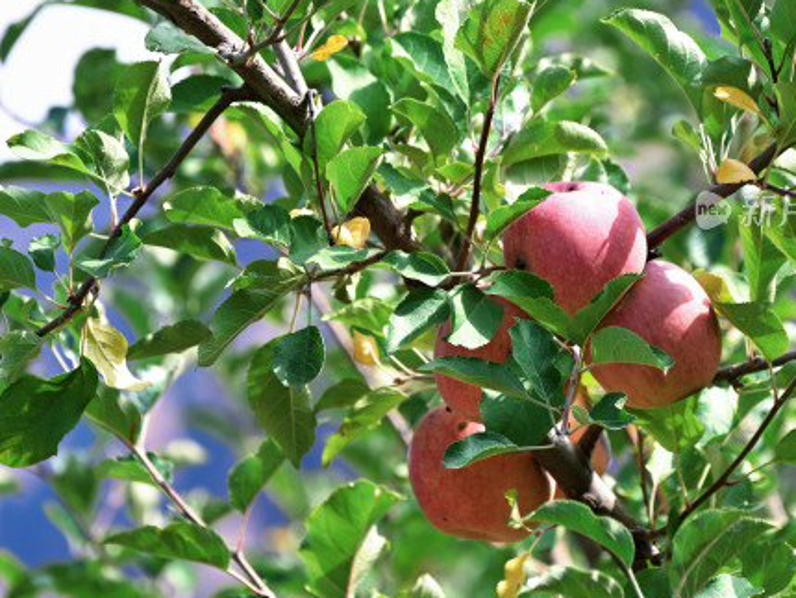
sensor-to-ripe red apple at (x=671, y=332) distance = 103.6 centimetres
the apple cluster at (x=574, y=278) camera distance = 103.2 centimetres
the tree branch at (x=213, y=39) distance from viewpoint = 106.1 centimetres
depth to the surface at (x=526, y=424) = 98.4 centimetres
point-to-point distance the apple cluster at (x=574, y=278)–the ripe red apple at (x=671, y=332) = 5.3 centimetres
